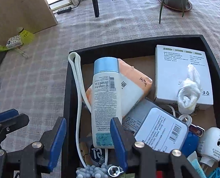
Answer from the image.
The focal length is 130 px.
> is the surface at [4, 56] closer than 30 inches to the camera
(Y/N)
Y
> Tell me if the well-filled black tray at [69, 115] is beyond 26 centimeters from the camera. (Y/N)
N
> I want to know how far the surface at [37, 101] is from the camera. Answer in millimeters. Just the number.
278
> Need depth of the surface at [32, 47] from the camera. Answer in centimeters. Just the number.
37.1
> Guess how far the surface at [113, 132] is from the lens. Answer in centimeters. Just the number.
10.4
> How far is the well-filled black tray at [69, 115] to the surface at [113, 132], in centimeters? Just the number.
12.1
